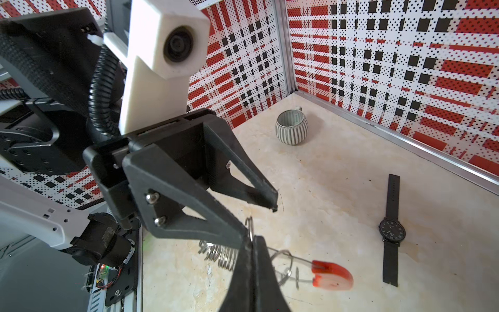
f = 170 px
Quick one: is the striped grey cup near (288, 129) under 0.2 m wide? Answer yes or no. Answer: yes
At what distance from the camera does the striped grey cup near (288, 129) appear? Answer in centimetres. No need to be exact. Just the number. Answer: 51
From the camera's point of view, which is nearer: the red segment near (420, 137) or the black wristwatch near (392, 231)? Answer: black wristwatch
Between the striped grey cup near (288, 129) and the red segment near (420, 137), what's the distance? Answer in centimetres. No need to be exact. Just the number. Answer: 35
